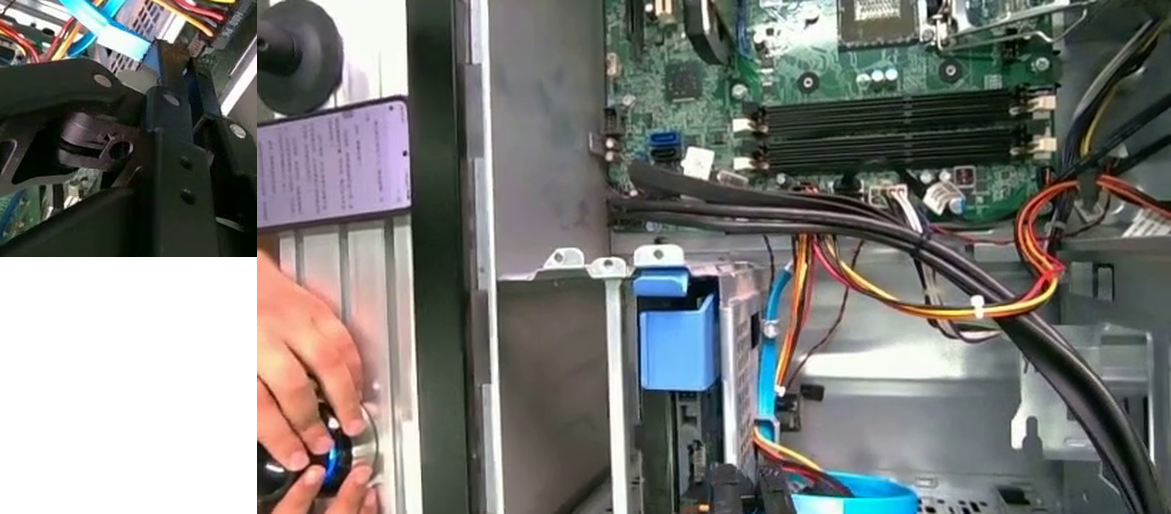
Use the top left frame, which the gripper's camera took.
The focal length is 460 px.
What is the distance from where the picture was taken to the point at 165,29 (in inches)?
7.36

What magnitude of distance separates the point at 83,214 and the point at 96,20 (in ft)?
0.307

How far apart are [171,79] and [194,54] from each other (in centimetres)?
5.6

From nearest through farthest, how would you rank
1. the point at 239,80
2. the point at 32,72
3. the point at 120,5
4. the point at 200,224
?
the point at 200,224
the point at 32,72
the point at 239,80
the point at 120,5

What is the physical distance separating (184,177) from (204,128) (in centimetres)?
4.4

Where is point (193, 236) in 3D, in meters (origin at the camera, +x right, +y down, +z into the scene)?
(0.011, 0.018, 0.075)

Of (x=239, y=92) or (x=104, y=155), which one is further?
(x=239, y=92)

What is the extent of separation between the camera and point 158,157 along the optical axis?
0.298 feet

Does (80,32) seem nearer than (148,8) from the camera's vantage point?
No

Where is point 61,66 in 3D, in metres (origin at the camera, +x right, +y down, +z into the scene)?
(-0.016, -0.015, 0.109)

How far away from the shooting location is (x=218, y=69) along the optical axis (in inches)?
7.50

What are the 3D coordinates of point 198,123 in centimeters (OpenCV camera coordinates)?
(2.0, -0.2, 13.0)

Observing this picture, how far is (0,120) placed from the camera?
0.085 m

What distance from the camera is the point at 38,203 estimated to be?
348mm

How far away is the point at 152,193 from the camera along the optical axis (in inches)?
3.22

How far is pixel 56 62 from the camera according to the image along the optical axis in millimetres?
109

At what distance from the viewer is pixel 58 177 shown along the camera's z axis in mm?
110

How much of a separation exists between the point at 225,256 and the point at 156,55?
77mm

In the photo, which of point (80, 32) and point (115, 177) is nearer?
point (115, 177)

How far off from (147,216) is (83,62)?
0.050m

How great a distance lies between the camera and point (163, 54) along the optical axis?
145mm

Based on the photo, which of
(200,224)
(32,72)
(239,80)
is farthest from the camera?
(239,80)

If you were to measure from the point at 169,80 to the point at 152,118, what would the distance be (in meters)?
0.027
